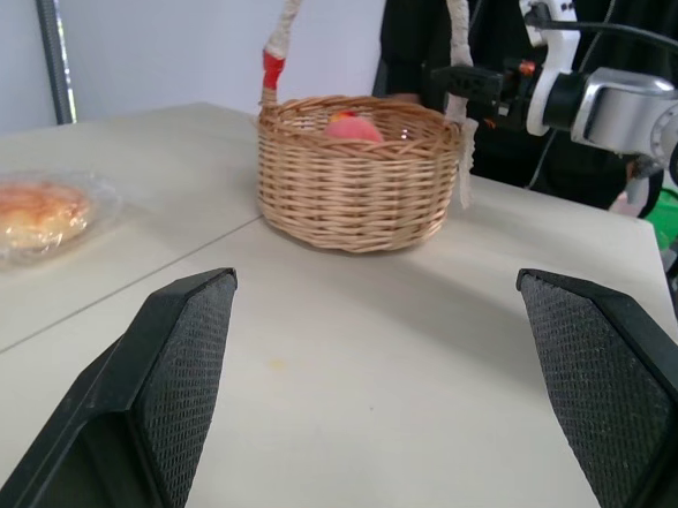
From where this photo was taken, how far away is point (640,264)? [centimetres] 50.4 centimetres
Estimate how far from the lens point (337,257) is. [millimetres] 421 millimetres
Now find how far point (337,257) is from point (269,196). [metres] 0.084 metres
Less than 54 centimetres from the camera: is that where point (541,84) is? Yes
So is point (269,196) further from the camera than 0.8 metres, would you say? No
